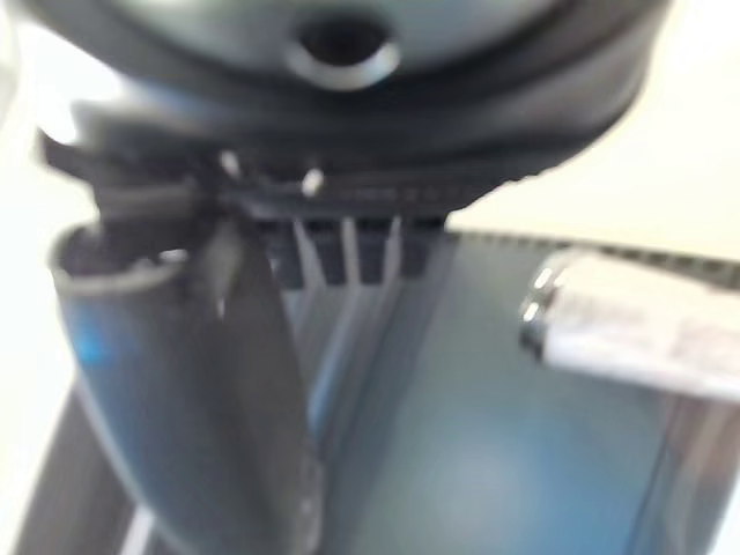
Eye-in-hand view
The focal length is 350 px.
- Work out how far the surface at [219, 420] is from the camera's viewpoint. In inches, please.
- approx. 2.4 inches
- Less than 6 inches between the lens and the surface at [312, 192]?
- yes
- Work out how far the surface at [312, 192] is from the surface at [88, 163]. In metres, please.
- approx. 0.034 metres
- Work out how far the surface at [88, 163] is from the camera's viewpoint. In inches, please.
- approx. 2.1 inches
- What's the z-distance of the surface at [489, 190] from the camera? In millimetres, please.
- approx. 64 millimetres
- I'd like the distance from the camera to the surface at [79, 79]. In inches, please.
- approx. 1.7 inches
